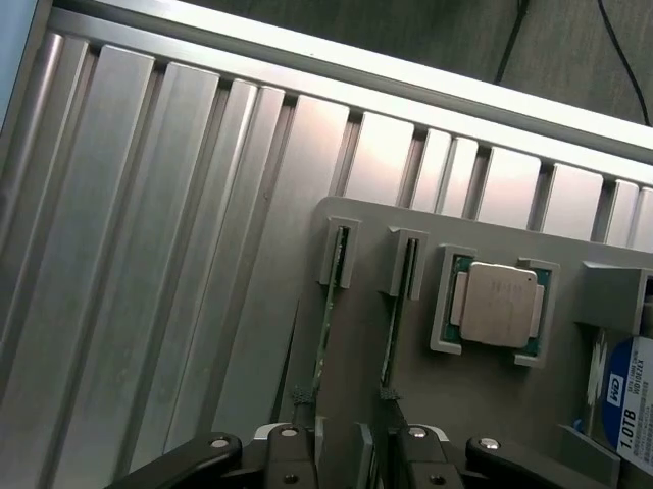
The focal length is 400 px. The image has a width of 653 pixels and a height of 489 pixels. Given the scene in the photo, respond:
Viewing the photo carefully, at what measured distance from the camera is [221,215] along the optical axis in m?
0.237

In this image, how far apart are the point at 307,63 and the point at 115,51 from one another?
0.375 feet

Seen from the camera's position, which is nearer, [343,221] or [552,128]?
[343,221]

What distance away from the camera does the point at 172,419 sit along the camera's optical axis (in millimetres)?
232

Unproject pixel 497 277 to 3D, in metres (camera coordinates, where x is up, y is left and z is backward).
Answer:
(-0.015, -0.092, -0.215)

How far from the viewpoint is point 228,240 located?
236 millimetres

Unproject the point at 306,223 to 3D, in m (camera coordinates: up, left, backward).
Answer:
(0.015, 0.011, -0.237)

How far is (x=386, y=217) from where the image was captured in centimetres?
23.0

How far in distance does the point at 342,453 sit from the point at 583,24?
139.5 cm

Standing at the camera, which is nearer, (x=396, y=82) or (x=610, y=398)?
(x=610, y=398)

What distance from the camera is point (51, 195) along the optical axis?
0.233 meters

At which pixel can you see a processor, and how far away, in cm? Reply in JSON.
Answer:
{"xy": [497, 304], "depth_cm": 21.4}

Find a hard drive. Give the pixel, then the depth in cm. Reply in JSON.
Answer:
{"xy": [624, 391], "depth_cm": 19.7}

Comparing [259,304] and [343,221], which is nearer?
[343,221]

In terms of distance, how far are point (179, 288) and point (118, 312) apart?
37 millimetres

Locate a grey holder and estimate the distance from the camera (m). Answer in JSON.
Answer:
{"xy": [491, 401], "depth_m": 0.226}

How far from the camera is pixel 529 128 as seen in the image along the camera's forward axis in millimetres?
245

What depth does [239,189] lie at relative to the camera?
237 mm

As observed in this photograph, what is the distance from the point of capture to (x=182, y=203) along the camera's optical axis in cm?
23.6

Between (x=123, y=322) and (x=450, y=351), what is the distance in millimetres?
186
